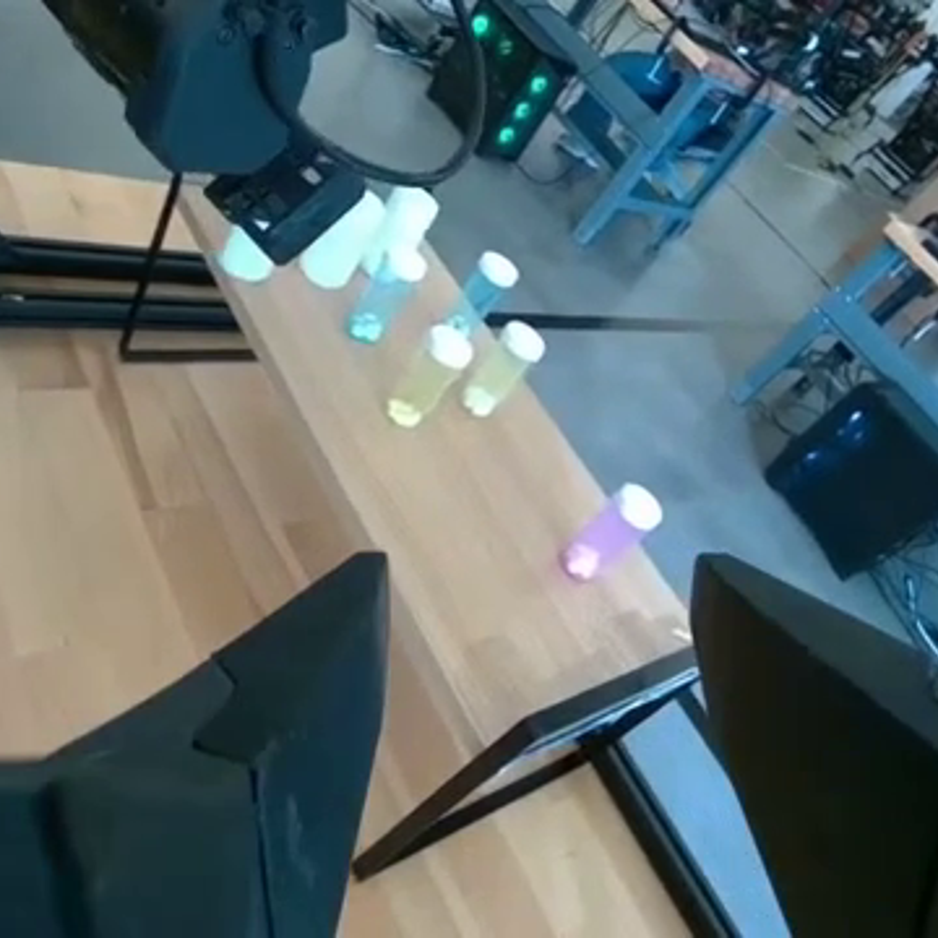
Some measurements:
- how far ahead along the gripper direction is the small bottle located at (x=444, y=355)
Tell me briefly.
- Around 35 cm forward.
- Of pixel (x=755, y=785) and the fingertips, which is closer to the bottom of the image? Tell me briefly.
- Pixel (x=755, y=785) is nearer the bottom of the image than the fingertips.
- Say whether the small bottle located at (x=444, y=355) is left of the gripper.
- Yes
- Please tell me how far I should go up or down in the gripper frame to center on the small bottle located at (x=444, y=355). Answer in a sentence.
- Shift 5 cm down.
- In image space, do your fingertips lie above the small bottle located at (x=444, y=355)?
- No.
